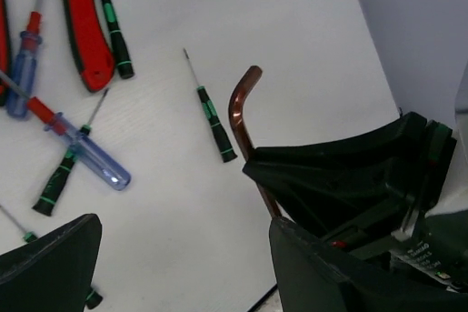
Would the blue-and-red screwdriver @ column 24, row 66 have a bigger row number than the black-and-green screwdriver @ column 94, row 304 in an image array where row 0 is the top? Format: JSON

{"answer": "no"}

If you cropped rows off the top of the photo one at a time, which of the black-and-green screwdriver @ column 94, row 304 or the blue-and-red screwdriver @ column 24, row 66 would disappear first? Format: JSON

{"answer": "the blue-and-red screwdriver"}

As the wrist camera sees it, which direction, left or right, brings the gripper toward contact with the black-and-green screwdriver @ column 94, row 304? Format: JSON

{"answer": "left"}

